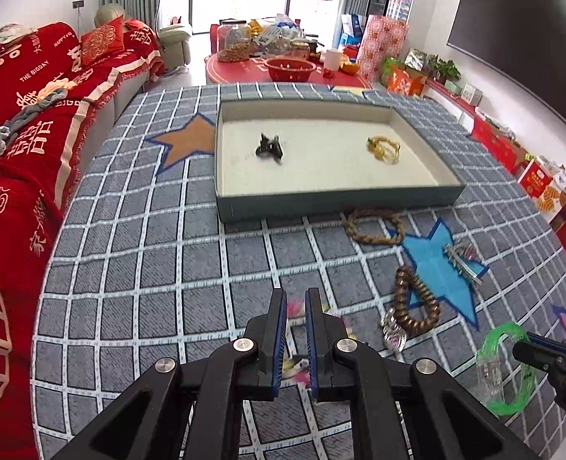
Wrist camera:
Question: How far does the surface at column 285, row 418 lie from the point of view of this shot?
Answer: approximately 0.13 m

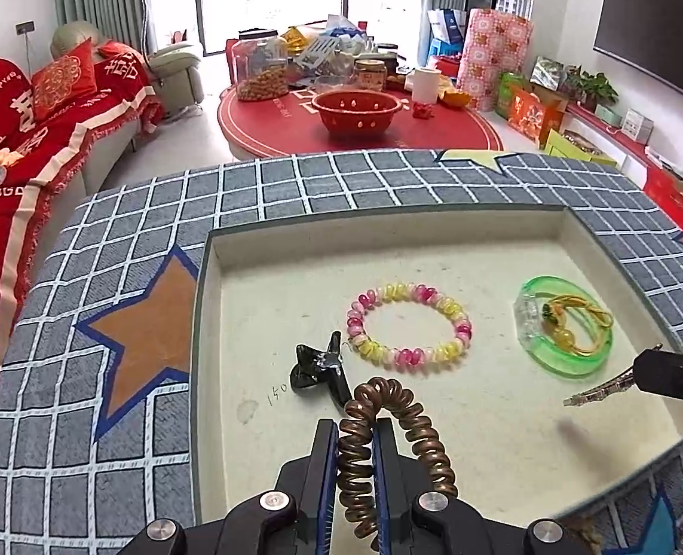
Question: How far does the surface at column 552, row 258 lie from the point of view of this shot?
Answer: approximately 0.27 m

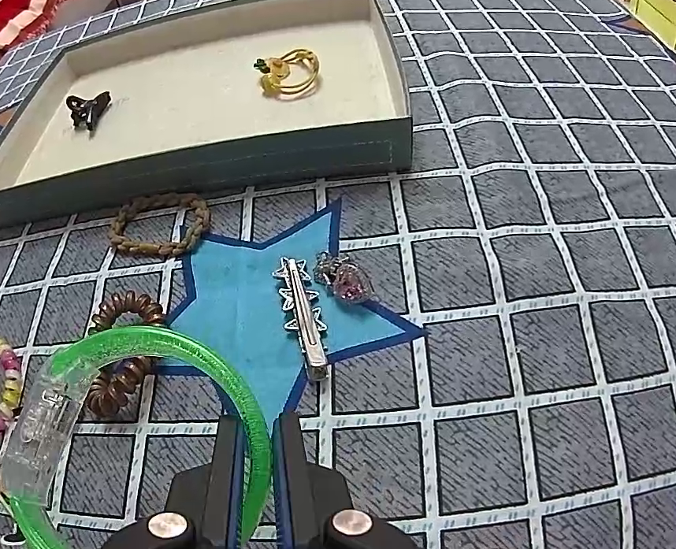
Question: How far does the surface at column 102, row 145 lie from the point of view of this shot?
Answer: approximately 0.31 m

